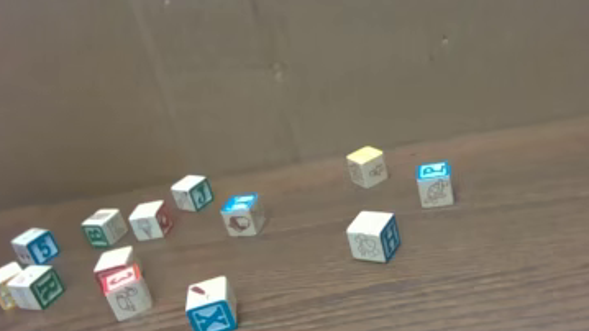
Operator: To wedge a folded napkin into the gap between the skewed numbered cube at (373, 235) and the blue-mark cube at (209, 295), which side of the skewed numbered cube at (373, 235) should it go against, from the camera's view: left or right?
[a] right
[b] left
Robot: [b]
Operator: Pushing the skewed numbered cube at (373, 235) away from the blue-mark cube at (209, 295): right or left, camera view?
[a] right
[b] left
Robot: [a]
